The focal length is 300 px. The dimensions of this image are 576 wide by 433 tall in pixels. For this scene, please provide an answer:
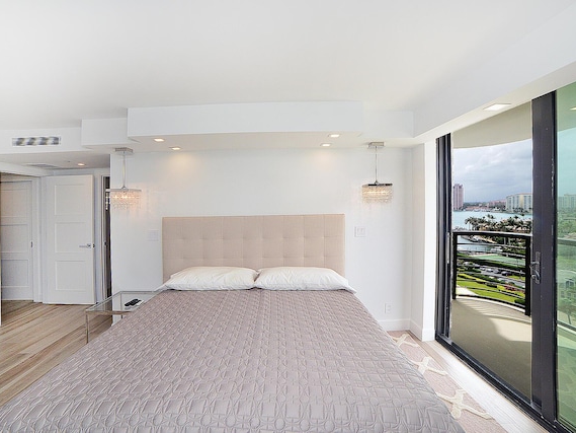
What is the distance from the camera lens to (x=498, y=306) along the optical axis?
12.9 feet

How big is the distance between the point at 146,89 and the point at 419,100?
7.66 feet

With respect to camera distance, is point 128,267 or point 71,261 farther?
point 71,261

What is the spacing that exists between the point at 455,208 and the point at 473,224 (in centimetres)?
80

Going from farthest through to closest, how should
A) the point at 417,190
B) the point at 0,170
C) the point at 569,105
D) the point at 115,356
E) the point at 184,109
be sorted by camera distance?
the point at 0,170 → the point at 417,190 → the point at 184,109 → the point at 569,105 → the point at 115,356

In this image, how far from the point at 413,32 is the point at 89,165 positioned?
4.57 metres

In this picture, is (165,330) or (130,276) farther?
(130,276)

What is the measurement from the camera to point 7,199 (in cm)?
484

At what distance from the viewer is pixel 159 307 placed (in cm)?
236

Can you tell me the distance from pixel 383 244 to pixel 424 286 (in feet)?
2.01

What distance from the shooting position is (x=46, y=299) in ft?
15.1

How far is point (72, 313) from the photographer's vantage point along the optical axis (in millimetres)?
4222

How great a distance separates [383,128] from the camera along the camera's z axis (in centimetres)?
302

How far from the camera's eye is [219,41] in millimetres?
1691

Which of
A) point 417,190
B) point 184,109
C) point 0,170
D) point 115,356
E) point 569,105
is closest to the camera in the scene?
point 115,356

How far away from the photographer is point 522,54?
1707 millimetres

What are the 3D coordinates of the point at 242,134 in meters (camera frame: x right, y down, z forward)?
(-0.42, -0.76, 2.78)

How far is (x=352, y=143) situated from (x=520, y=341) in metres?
2.67

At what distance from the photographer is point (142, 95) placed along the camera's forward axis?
8.18 feet

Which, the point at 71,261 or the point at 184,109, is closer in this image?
the point at 184,109

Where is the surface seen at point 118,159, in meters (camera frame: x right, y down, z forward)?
(-1.96, -0.66, 3.50)

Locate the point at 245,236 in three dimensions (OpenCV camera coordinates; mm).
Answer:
(-477, 227, 3390)

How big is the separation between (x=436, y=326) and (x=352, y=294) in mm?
1327
